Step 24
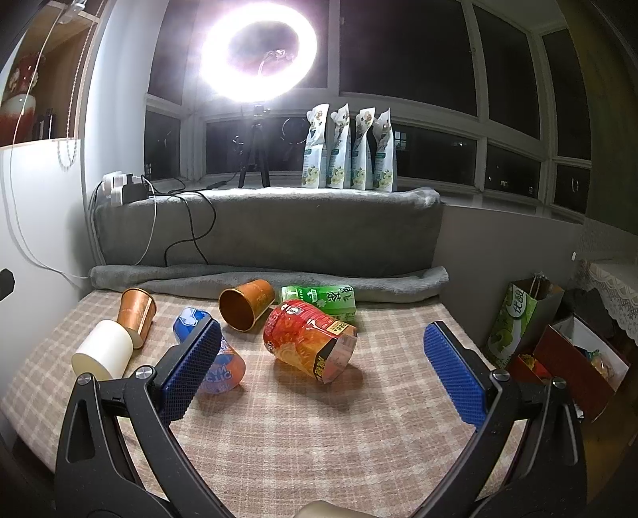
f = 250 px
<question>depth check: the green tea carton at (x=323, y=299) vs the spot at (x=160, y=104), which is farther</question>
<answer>The spot at (x=160, y=104)</answer>
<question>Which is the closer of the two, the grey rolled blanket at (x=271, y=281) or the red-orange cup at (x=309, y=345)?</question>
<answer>The red-orange cup</answer>
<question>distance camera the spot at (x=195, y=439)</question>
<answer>7.0in</answer>
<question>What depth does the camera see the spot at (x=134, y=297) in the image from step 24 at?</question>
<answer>12.4in</answer>
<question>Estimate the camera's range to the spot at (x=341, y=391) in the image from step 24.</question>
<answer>10.4in</answer>
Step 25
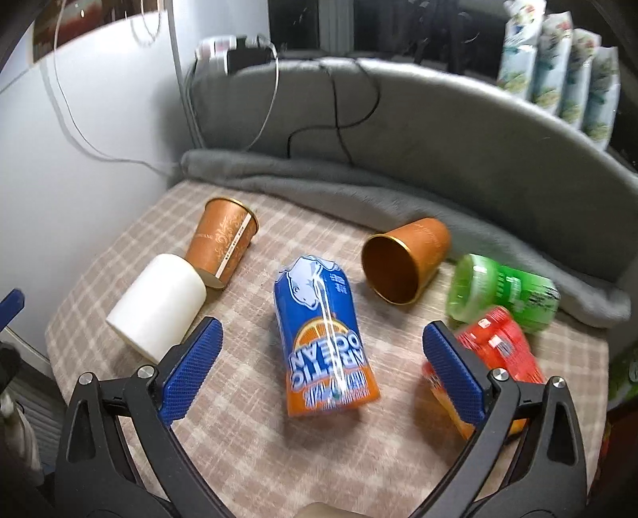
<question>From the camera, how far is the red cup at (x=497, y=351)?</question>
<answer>4.5in</answer>
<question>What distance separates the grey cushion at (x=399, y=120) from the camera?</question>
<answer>9.8in</answer>
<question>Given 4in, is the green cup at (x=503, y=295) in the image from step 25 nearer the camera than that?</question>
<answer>No</answer>
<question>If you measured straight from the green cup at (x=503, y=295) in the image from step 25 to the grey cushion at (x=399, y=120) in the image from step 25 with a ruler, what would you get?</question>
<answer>8.6in</answer>
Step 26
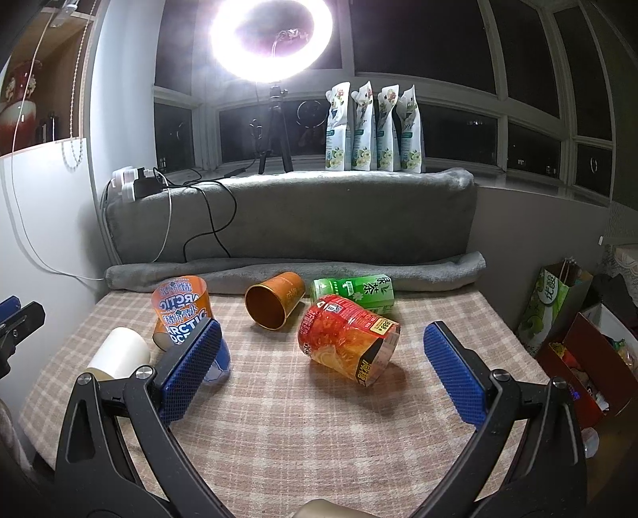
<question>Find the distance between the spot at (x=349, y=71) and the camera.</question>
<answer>36.8in</answer>
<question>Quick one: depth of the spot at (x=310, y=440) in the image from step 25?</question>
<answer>6.0in</answer>
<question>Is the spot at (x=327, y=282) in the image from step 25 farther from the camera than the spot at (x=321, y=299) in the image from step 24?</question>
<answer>No</answer>
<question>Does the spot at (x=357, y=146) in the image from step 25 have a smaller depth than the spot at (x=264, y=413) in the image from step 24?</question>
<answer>No</answer>
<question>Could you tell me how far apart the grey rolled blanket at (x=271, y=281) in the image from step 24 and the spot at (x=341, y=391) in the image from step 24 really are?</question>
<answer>9.7in</answer>
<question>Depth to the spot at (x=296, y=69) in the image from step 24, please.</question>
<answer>17.6in</answer>
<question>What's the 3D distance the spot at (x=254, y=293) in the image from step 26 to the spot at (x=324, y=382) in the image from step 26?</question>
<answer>6.7in</answer>
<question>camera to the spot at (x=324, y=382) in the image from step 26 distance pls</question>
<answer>10.3in</answer>
